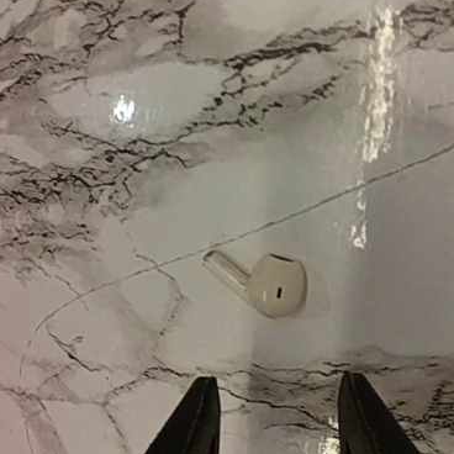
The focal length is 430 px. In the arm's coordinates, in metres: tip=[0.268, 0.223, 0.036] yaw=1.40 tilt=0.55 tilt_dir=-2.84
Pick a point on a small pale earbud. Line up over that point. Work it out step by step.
Small pale earbud: pixel (274, 288)
Going straight down, the gripper lands at: (304, 354)
Offset right in the picture ≈ -0.009 m
Offset up in the picture ≈ 0.021 m
Picture right, in the arm's axes = (cos(yaw), sin(yaw)) = (cos(1.40), sin(1.40)) = (0.170, 0.985)
Picture up, in the arm's axes = (-sin(yaw), cos(yaw)) = (-0.985, 0.170)
Move = offset right × picture right + offset up × picture up = -0.009 × (0.170, 0.985) + 0.021 × (-0.985, 0.170) = (-0.022, -0.005) m
Goal = tip + move = (0.268, 0.223) + (-0.022, -0.005) = (0.246, 0.218) m
Length of the move = √((-0.022)² + (-0.005)²) = 0.023 m
Lined up before the move (within 0.02 m)? 0.023 ≥ 0.02, so no
